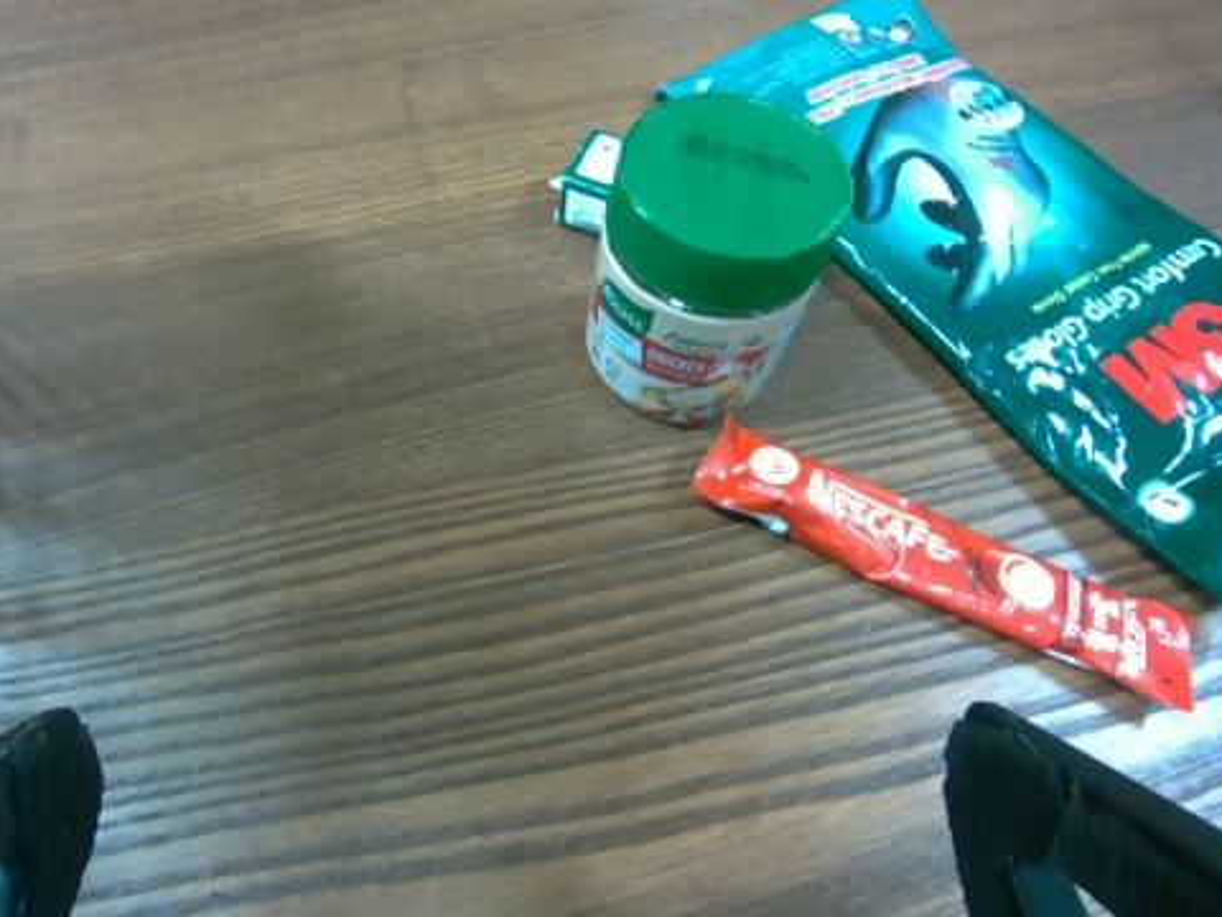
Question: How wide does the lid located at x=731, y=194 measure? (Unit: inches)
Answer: 2.3 in

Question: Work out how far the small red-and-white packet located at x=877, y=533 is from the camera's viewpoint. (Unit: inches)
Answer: 9.9 in

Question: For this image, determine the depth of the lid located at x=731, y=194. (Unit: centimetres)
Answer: 22.3 cm

